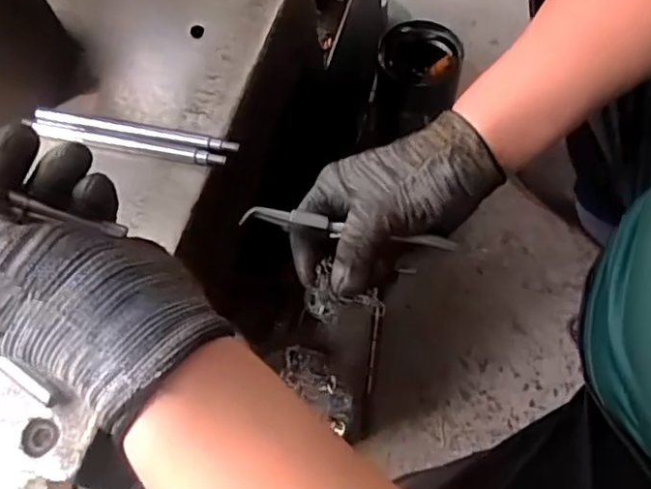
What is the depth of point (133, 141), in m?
0.461
